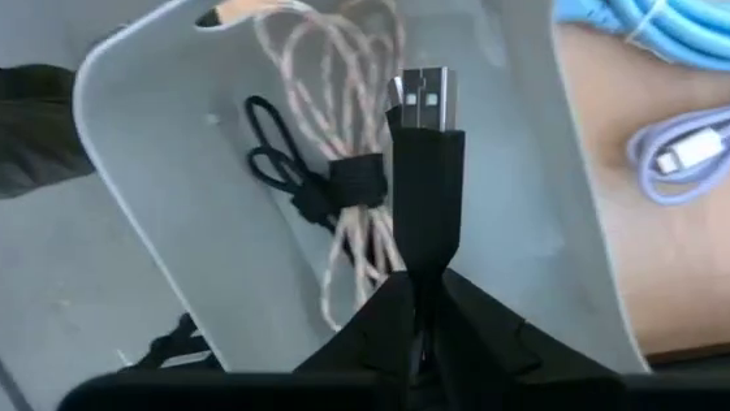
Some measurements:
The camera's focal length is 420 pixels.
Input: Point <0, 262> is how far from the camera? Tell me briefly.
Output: I'd estimate 111.0 cm.
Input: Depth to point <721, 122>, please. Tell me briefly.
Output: Its depth is about 16.3 cm.
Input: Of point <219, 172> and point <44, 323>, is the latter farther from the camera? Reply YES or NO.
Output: YES
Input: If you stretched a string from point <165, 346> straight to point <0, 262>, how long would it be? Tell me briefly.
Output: Estimated: 106.1 cm.
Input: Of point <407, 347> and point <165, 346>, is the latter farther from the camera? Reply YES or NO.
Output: YES
